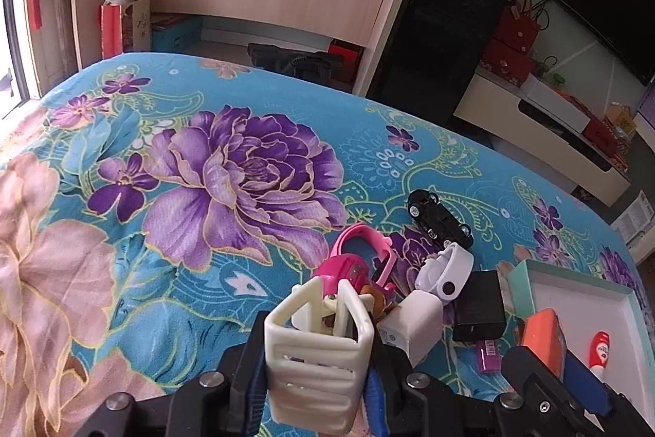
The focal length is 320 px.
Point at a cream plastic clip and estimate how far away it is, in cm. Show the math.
Pixel: (319, 364)
Edge pixels: (264, 344), (369, 363)
Size in pixels = sqrt((369 - 264)^2 + (363 - 344)^2) = 107 px
Actual size: about 3.1 cm
Depth = focal length * actual size / size in pixels = 320 * 3.1 / 107 = 9.3 cm
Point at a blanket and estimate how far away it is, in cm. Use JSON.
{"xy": [48, 266], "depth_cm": 17.3}
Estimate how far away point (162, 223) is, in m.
0.22
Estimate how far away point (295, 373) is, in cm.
8.9
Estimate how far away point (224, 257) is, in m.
0.22
